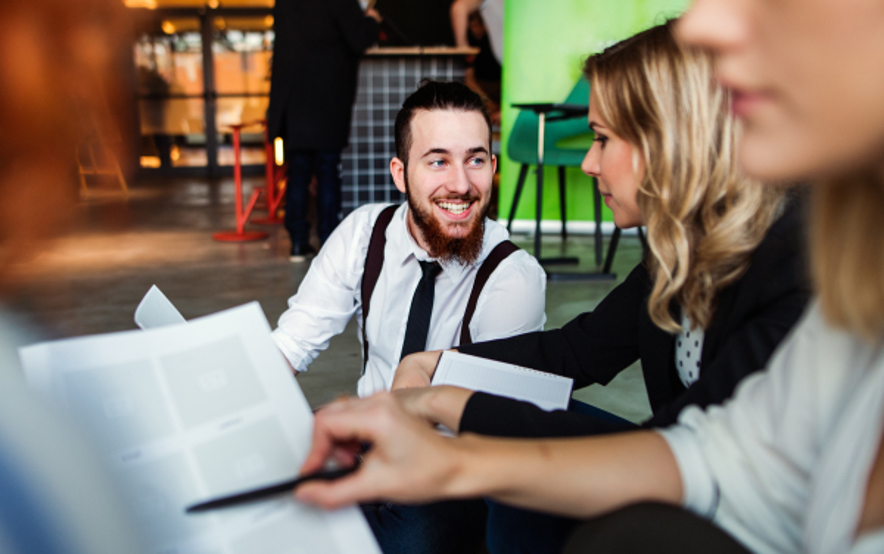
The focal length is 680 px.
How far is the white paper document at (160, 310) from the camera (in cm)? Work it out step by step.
Edges: (151, 286), (184, 322)
Physical span ≈ 5.9 cm
Span in pixels = √((184 - 151)² + (322 - 286)²) = 49 px
Distance from the camera = focal length · physical span / span in pixels = 680 · 5.9 / 49 = 81.9 cm
